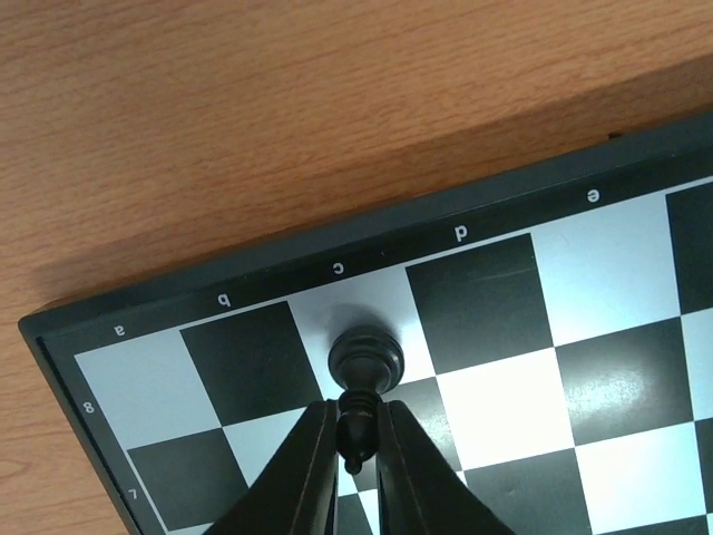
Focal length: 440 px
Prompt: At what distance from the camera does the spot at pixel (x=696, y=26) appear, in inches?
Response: I'd estimate 4.2 inches.

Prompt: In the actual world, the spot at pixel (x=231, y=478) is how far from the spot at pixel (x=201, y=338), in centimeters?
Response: Estimated: 4.6 centimeters.

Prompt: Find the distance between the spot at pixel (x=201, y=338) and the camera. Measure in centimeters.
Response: 11.8 centimeters or so.

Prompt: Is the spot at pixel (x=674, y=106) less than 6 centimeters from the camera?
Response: No

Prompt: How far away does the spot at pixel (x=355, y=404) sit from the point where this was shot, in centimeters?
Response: Around 9.0 centimeters.

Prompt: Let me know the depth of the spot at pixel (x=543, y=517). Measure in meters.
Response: 0.127 meters or so.

